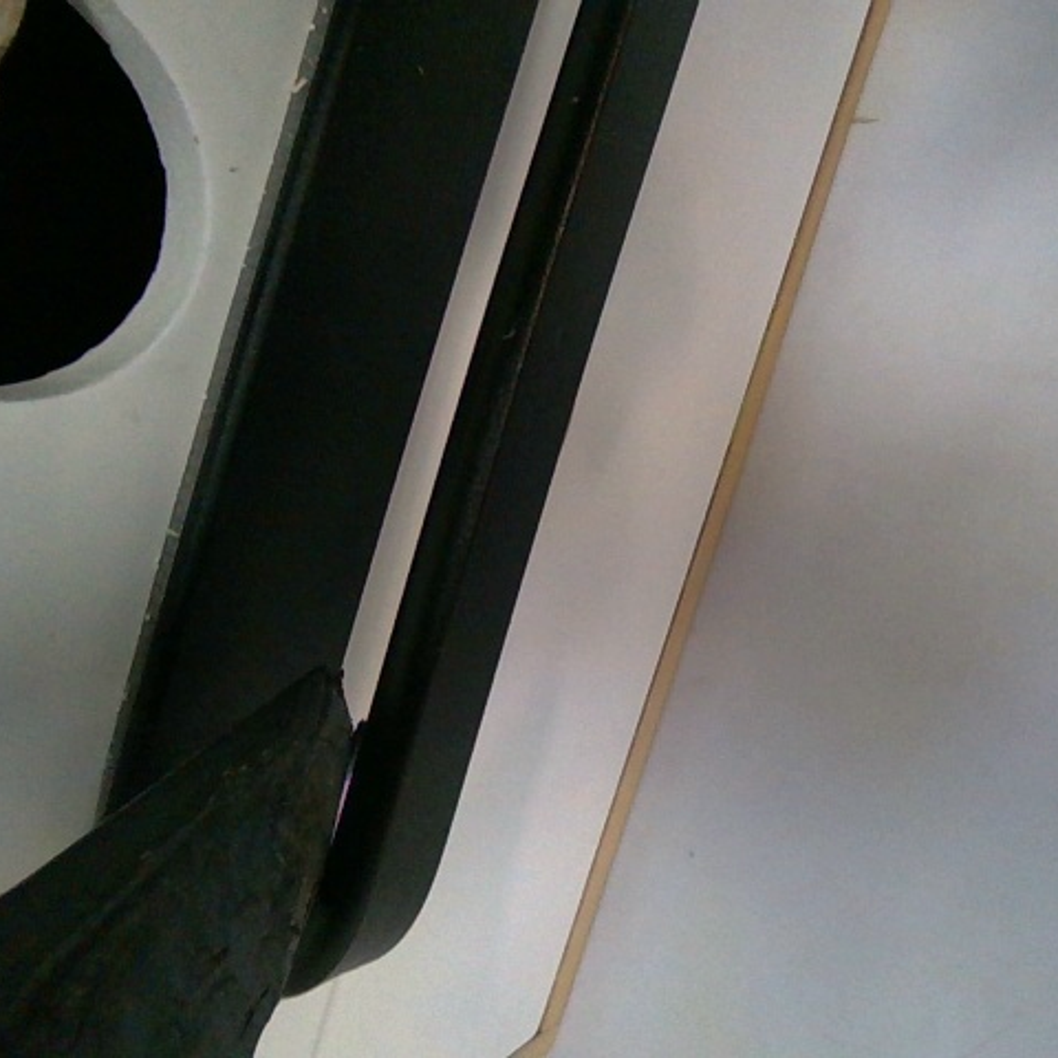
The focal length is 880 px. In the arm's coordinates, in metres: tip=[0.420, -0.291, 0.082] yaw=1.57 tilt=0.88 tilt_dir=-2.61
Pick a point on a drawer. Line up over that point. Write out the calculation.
Drawer: pixel (42, 598)
Going straight down, the gripper lands at: (953, 729)
Error right in the image ≈ -0.047 m
Error up in the image ≈ 0.011 m
Image right, in the arm's axes = (cos(yaw), sin(yaw)) = (cos(1.57), sin(1.57)) = (0.001, 1.000)
Image up, in the arm's axes = (-sin(yaw), cos(yaw)) = (-1.000, 0.001)
Move = error right × image right + error up × image up = -0.047 × (0.001, 1.000) + 0.011 × (-1.000, 0.001) = (-0.011, -0.047) m
New position = tip + move = (0.420, -0.291) + (-0.011, -0.047) = (0.409, -0.338) m
Distance to move = √((-0.011)² + (-0.047)²) = 0.048 m
Already lined up (within 0.02 m)? 0.048 ≥ 0.02, so no
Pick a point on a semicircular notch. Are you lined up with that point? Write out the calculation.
Semicircular notch: pixel (42, 210)
Going straight down, the gripper lands at: (953, 729)
Error right in the image ≈ -0.039 m
Error up in the image ≈ 0.045 m
Image right, in the arm's axes = (cos(yaw), sin(yaw)) = (cos(1.57), sin(1.57)) = (0.001, 1.000)
Image up, in the arm's axes = (-sin(yaw), cos(yaw)) = (-1.000, 0.001)
Move = error right × image right + error up × image up = -0.039 × (0.001, 1.000) + 0.045 × (-1.000, 0.001) = (-0.045, -0.039) m
New position = tip + move = (0.420, -0.291) + (-0.045, -0.039) = (0.375, -0.330) m
Distance to move = √((-0.045)² + (-0.039)²) = 0.060 m
Lined up (within 0.02 m)? 0.060 ≥ 0.02, so no
